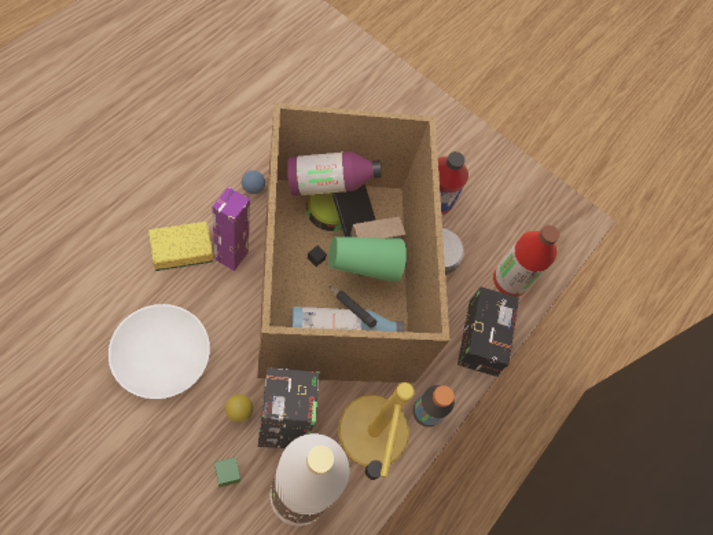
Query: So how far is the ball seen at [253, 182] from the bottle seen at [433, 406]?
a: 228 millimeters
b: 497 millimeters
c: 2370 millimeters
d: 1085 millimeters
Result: b
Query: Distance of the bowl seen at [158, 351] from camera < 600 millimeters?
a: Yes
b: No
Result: b
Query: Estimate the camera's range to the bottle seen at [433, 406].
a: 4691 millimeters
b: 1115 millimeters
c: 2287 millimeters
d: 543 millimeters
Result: b
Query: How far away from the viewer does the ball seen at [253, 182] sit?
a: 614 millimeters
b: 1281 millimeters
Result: b
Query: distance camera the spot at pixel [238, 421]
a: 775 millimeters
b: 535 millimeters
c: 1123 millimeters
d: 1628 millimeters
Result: c
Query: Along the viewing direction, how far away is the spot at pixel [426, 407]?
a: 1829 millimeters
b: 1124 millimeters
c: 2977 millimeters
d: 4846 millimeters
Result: b
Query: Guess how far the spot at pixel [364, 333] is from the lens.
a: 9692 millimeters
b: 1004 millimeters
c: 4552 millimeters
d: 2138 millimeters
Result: b
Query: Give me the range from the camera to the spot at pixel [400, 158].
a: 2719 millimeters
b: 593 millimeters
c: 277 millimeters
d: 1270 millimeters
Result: d
